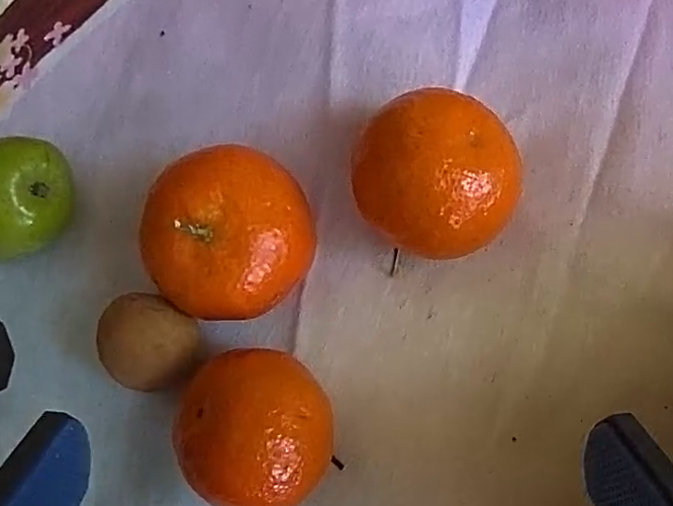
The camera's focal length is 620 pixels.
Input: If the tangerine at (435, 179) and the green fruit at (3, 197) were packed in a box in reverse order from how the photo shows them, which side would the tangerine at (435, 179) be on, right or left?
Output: left
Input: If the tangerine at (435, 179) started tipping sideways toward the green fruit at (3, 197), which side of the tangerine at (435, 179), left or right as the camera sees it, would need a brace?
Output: left
